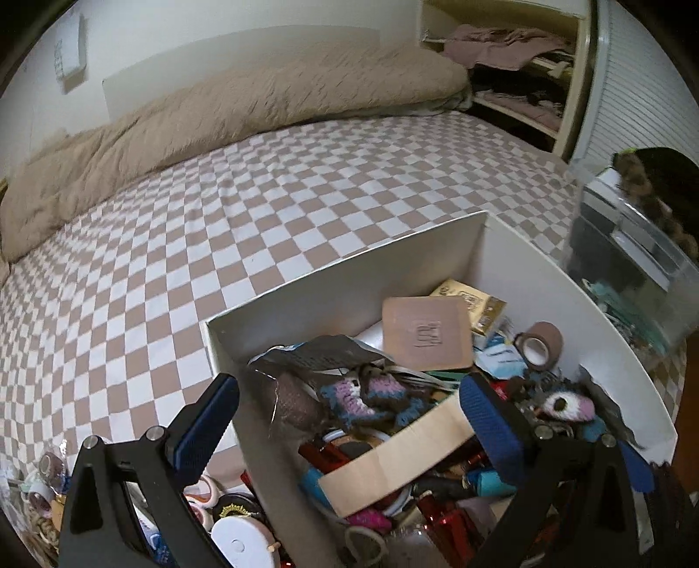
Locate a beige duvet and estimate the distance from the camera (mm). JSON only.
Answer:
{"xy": [218, 114], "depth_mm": 557}

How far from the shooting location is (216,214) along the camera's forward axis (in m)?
0.42

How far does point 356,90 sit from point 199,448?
0.90 m

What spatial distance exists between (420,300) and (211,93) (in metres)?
0.85

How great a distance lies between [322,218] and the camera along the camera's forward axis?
0.40 meters

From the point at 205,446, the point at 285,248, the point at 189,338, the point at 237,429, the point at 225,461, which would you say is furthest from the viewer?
the point at 285,248

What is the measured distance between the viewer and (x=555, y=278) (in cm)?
18.0

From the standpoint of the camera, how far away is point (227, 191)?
461 millimetres

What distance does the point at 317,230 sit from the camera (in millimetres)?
381

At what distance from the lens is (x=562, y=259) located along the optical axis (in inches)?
10.69

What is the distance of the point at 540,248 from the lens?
1.176ft

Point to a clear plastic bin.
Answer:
[633,271]

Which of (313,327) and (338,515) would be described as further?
(313,327)

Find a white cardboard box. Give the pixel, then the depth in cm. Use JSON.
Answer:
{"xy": [349, 279], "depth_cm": 19.6}

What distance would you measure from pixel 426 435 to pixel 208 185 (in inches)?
23.08

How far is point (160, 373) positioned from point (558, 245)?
2.064 feet

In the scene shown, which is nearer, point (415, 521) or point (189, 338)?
point (415, 521)

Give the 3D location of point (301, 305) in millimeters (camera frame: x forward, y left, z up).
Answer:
(187, 32, -4)

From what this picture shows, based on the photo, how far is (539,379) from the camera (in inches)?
7.06

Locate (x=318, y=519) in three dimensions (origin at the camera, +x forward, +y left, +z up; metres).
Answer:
(0.140, 0.020, -0.153)
